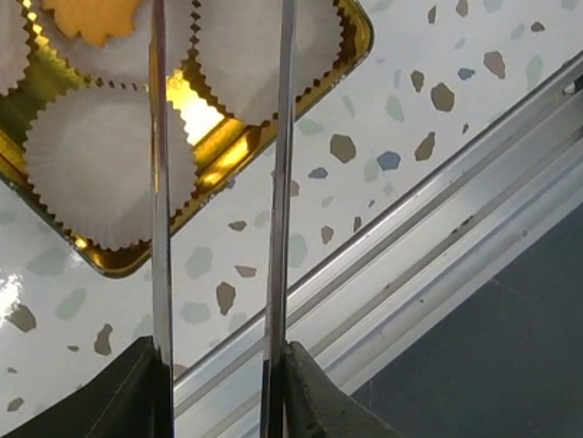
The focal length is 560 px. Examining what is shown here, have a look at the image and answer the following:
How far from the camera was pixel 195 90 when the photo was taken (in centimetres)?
27.3

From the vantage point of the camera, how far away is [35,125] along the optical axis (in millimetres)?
243

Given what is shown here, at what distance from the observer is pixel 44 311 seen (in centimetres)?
29.2

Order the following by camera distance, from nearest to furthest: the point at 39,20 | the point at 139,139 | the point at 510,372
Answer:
1. the point at 39,20
2. the point at 139,139
3. the point at 510,372

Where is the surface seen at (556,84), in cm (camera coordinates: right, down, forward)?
(16.9, -8.5, 37.8)

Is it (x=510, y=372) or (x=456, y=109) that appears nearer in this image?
(x=456, y=109)

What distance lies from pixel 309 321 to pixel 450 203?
0.118m

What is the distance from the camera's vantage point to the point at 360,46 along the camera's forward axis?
0.894 ft

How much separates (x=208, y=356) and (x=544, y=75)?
276 millimetres

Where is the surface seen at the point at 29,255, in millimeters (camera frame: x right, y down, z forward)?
(-137, 19, 283)

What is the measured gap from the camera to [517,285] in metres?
0.402

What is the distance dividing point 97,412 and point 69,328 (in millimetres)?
231

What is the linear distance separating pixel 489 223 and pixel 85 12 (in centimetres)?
27.6

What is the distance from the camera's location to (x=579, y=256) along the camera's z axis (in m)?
0.416

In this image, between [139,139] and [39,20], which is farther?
[139,139]

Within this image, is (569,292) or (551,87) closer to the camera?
(551,87)

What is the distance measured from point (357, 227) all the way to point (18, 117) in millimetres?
200

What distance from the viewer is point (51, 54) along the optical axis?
243mm

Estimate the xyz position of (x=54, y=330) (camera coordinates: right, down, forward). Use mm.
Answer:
(-130, 61, 296)

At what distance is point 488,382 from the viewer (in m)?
0.413

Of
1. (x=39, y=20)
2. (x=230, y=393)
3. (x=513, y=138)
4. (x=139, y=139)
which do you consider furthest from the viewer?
(x=513, y=138)

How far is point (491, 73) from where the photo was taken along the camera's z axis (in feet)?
1.179

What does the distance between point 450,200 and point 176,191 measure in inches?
7.22
